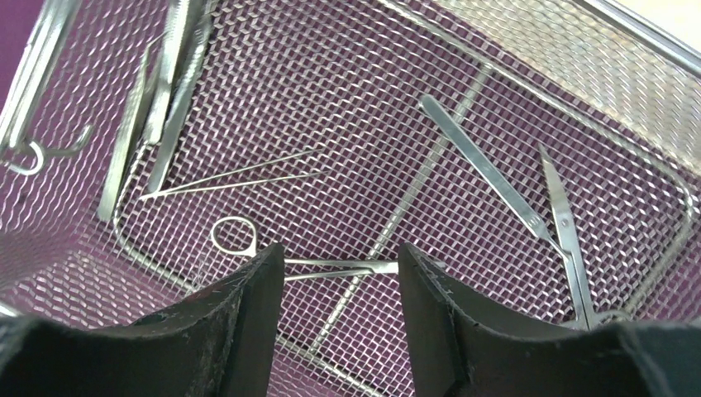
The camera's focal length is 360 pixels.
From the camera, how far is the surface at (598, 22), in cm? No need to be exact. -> 20 centimeters.
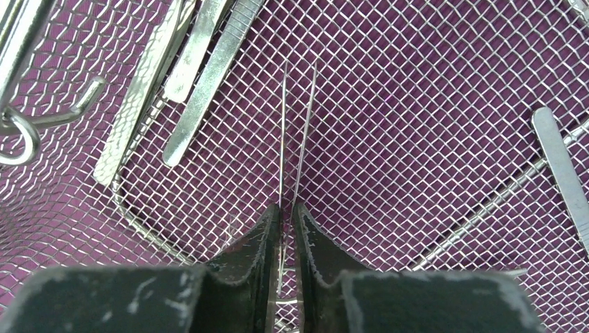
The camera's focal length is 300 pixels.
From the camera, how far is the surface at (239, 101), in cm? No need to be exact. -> 14 centimeters.
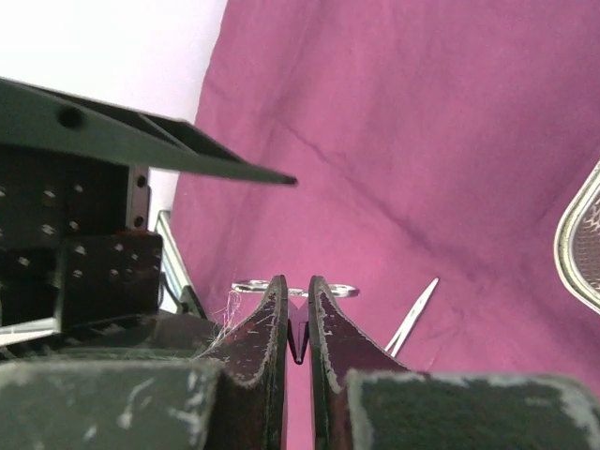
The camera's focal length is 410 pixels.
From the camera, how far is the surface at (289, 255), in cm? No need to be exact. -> 44 centimeters.
